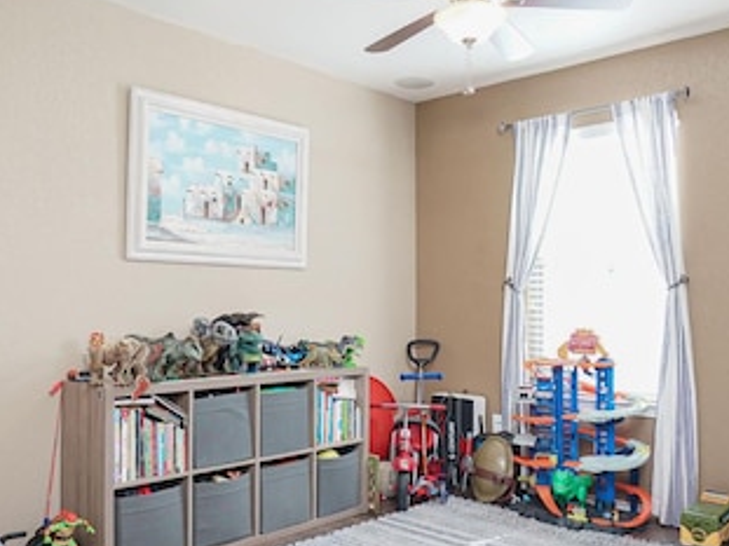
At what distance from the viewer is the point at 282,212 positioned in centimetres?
431

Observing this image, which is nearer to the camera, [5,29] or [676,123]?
[5,29]

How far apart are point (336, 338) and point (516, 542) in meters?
1.72

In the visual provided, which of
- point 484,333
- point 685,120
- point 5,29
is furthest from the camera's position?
point 484,333

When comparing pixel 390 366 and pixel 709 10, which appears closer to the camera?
pixel 709 10

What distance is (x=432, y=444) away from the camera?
4627 millimetres

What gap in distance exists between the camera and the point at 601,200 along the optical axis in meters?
4.36

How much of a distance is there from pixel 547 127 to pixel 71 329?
3065mm

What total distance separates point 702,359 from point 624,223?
3.03ft

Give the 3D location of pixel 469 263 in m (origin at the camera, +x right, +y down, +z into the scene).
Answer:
(0.75, -0.06, 4.92)

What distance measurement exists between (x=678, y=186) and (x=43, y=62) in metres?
3.39

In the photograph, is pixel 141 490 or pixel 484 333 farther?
pixel 484 333

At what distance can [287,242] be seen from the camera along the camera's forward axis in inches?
171

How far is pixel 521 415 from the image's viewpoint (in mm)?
4360

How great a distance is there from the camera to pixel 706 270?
3.85m

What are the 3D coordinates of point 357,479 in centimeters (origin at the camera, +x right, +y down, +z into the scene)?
(-4, 124, 418)

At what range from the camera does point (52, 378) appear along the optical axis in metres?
3.32

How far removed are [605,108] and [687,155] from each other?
0.60m

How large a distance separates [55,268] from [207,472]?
4.07ft

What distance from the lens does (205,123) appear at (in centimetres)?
393

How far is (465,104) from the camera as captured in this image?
499cm

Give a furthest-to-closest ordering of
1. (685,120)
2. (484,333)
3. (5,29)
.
(484,333) → (685,120) → (5,29)

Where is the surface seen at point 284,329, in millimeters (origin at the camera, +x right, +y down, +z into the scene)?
(-491, 352, 4343)
